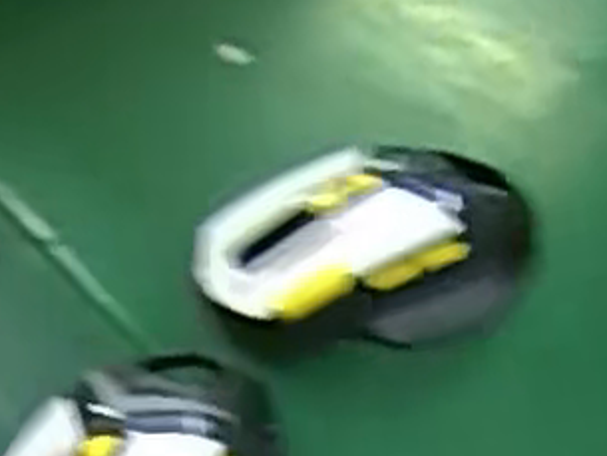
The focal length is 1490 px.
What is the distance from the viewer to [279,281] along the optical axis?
0.481 meters

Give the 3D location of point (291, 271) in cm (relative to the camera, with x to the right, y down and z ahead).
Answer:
(-0.4, 1.4, 48.3)

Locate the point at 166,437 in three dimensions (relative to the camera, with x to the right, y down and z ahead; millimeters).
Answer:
(-39, 59, 418)

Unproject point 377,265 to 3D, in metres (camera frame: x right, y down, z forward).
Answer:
(0.024, 0.012, 0.482)

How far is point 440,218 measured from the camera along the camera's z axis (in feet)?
1.611

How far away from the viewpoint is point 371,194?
1.617ft

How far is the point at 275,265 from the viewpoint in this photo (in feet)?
1.600

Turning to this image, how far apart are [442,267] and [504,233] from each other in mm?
31

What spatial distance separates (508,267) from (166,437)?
0.492 ft

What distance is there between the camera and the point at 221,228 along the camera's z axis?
1.660 feet

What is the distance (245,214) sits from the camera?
0.510 metres

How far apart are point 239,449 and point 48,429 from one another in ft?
0.183

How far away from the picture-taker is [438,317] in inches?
19.68

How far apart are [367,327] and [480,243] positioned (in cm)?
4.9

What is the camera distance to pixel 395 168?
50.4cm

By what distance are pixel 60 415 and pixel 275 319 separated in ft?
0.276

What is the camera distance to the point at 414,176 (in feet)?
1.648
